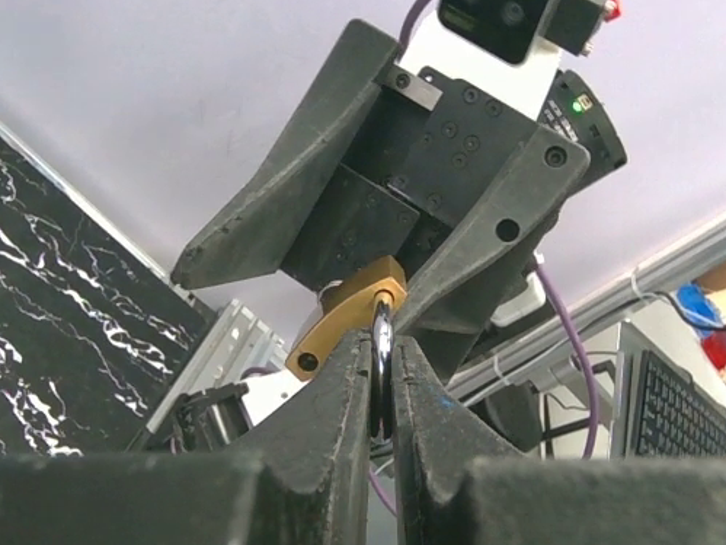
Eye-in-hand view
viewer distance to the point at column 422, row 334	8.8 in
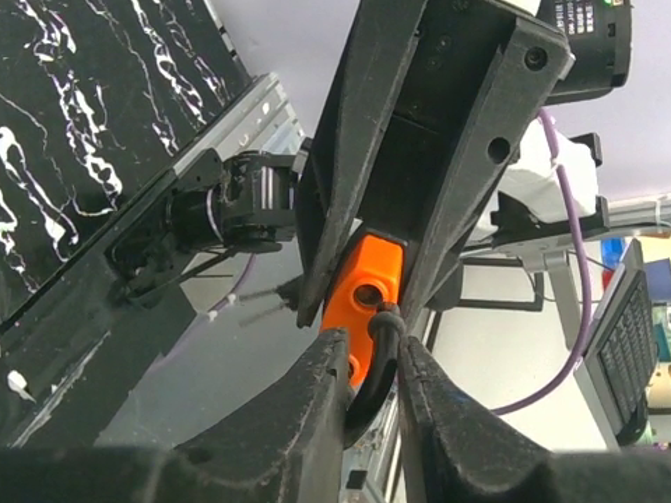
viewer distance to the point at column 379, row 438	37.1 in
